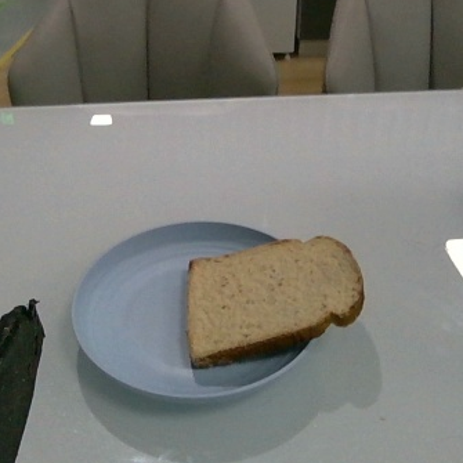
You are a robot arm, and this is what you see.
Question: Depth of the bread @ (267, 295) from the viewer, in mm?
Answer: around 420 millimetres

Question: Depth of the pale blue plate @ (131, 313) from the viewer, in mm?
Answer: around 450 millimetres

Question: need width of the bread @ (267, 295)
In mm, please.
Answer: around 136 millimetres

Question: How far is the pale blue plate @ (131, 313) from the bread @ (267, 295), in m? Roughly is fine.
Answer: around 0.11 metres

